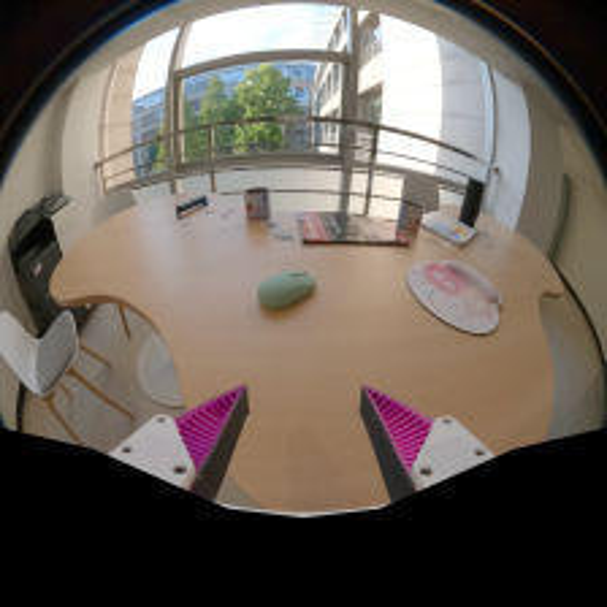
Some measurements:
Which of the spot at [407, 456] and the spot at [280, 191] is at the greater distance from the camera?
The spot at [280, 191]
Please tell me the depth of the spot at [117, 247] as seen from the camera. Round it.
54 cm
how far away is the spot at [434, 345] from the camera in this shot
Round it.
31 cm
Assess if the spot at [475, 193] is at a larger distance from the camera than the spot at [440, 253]. Yes or no?
Yes
3 cm: is the spot at [155, 440] farther than that from the camera? Yes or no?
Yes
Find the distance between the spot at [155, 440] and the spot at [280, 191]. Round it.
202 cm
